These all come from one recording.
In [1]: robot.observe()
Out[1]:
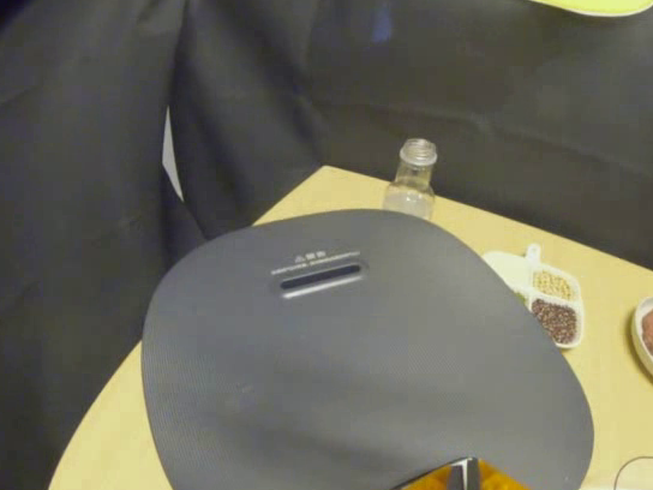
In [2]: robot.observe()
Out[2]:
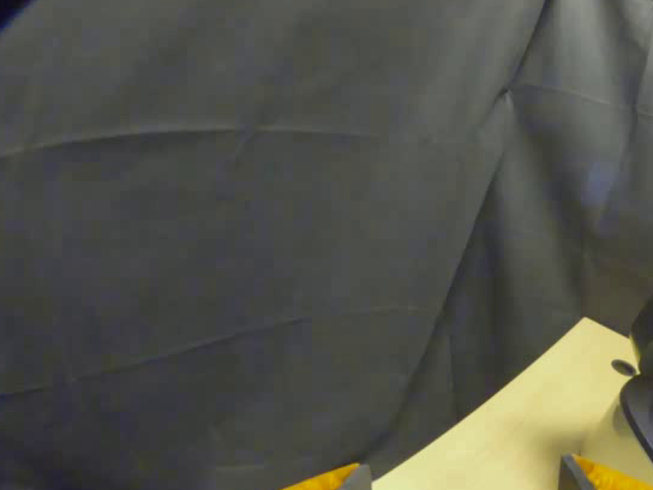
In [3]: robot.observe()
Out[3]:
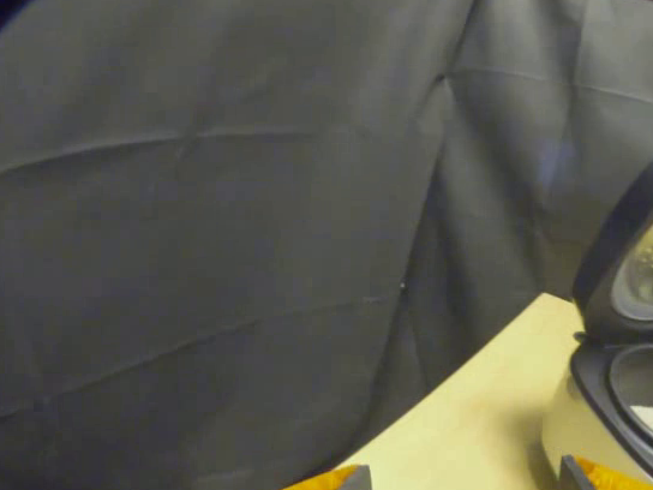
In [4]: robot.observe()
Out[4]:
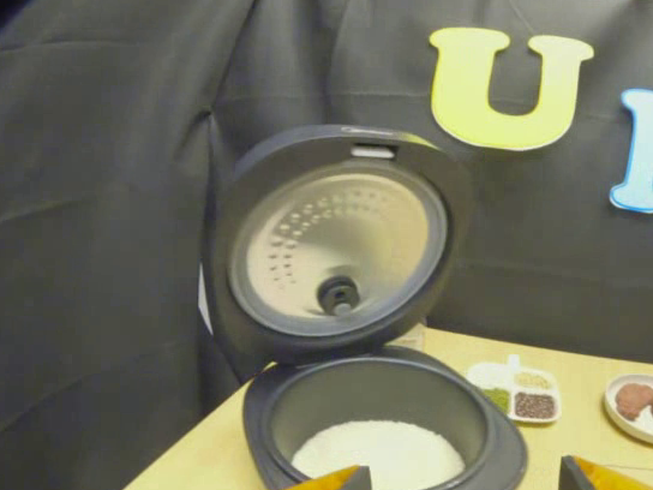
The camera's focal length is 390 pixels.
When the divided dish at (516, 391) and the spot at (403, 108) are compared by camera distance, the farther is the spot at (403, 108).
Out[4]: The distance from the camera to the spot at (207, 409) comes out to 951 millimeters.
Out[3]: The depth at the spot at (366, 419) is 966 millimeters.
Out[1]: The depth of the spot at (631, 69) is 405 millimeters.
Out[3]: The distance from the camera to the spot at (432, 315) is 1016 millimeters.
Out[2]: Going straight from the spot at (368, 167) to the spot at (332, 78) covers 205 millimeters.
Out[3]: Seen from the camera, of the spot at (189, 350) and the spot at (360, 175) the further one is the spot at (360, 175).
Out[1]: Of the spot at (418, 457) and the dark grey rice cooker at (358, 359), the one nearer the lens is the spot at (418, 457).
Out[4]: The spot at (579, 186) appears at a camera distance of 650 millimeters.
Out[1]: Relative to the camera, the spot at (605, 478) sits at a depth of 243 millimeters.
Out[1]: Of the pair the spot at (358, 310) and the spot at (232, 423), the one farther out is the spot at (358, 310).
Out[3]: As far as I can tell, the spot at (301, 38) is 638 millimeters from the camera.
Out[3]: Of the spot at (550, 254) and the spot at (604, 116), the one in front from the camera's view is the spot at (604, 116).
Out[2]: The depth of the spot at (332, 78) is 617 millimeters.
